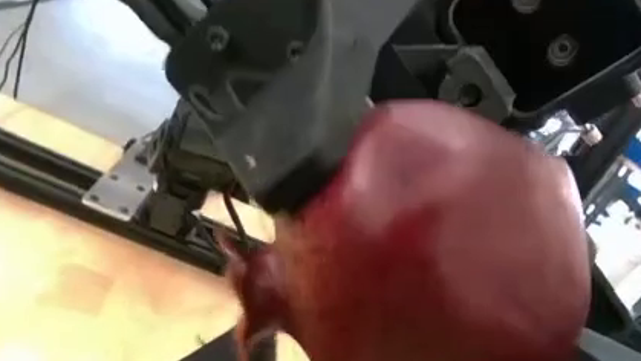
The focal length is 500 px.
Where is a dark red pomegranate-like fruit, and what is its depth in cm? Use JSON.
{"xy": [419, 274], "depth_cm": 7.2}
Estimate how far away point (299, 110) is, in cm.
7.8
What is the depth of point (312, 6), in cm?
11.2
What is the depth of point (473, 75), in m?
0.14
